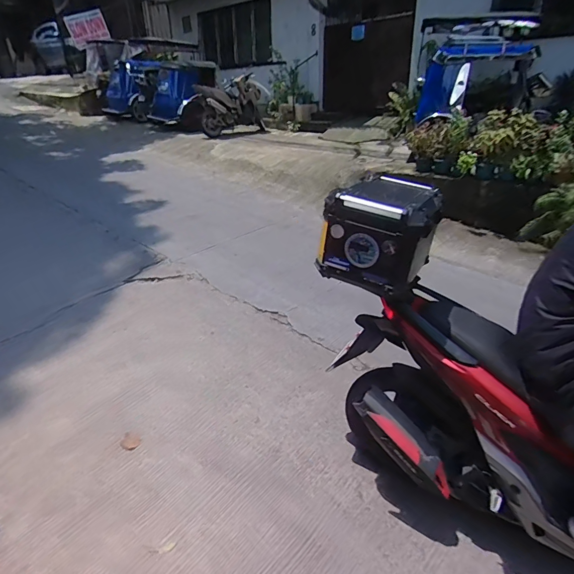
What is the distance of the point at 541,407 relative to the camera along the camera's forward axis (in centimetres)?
121.1

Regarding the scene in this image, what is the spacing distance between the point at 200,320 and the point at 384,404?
4.671 feet

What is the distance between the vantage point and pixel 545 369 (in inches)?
47.25

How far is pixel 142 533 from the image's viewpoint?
149.9 centimetres

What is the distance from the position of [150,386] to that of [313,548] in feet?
3.62

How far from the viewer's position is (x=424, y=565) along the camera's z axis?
1448 millimetres

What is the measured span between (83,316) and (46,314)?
261mm

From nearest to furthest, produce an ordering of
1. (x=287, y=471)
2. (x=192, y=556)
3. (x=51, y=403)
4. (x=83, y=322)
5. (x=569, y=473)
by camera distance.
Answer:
1. (x=569, y=473)
2. (x=192, y=556)
3. (x=287, y=471)
4. (x=51, y=403)
5. (x=83, y=322)

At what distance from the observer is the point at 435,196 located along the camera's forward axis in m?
1.41

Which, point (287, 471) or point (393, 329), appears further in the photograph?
point (287, 471)

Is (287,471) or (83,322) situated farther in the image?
(83,322)

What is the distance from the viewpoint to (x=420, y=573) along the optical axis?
1.43m

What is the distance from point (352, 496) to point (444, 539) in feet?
1.24

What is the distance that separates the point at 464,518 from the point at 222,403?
118.4 cm

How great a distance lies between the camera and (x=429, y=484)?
1.44 m

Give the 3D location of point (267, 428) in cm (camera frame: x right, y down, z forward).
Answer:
(-9.7, 69.1, 191.0)

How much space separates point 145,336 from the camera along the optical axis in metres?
2.42

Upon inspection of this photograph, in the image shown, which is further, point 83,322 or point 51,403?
point 83,322

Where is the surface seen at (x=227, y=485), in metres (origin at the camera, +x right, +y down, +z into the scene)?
(-0.253, 0.844, 1.662)

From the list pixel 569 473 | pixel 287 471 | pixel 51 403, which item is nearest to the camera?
pixel 569 473

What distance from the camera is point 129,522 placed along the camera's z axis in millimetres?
1531

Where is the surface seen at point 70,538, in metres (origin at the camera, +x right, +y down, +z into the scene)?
(-0.825, 0.959, 1.491)

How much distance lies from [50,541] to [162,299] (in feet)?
4.83
